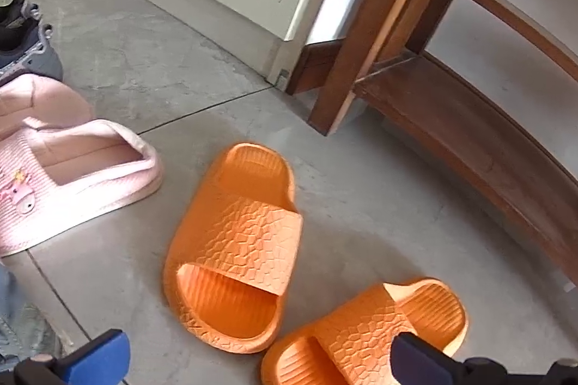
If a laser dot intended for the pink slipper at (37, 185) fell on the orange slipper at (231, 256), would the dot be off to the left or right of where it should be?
right
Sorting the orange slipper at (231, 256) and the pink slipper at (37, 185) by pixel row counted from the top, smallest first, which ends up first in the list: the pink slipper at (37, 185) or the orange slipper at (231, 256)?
the pink slipper
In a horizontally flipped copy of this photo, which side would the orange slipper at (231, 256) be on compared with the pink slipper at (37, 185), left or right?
left
